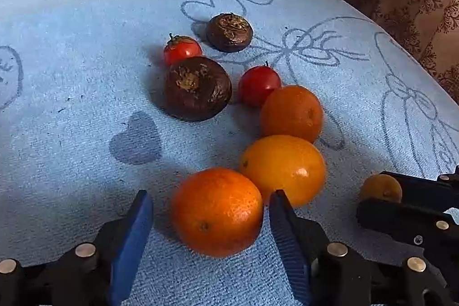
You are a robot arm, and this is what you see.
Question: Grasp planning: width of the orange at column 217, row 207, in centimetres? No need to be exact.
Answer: 4 centimetres

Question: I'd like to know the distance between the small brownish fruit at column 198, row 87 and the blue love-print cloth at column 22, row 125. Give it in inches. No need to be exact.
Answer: 4 inches

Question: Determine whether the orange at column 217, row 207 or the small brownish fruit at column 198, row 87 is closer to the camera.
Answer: the orange

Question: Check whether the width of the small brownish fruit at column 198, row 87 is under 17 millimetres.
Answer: no

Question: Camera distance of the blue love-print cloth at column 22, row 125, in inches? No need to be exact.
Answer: 6 inches

